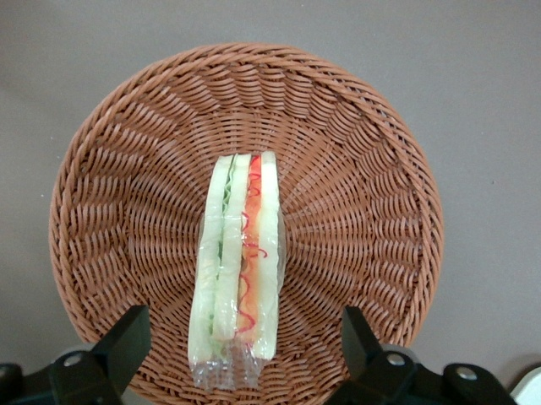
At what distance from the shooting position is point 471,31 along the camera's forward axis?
273 mm

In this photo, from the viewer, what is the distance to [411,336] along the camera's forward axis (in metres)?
0.246

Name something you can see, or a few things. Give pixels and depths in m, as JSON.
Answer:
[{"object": "basket", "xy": [363, 169], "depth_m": 0.271}, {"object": "sandwich", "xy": [241, 253], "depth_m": 0.201}]

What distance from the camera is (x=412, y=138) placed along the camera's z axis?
228mm

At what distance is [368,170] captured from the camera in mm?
269

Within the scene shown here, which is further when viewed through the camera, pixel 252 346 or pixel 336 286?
pixel 336 286

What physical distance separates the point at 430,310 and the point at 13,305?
0.393m

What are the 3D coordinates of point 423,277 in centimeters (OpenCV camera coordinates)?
(10.9, 5.1, 23.7)

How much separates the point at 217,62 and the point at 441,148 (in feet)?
0.659

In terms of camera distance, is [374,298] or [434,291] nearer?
[434,291]

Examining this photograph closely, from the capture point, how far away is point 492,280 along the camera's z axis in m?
0.300

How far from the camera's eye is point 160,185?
11.05 inches

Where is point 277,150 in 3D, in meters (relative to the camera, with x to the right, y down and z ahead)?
(0.004, -0.047, 0.272)

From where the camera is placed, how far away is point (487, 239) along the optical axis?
29.5cm

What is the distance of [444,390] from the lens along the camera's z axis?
0.096 metres

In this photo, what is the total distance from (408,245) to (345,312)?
13.4 cm

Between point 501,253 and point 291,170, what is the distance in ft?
0.682
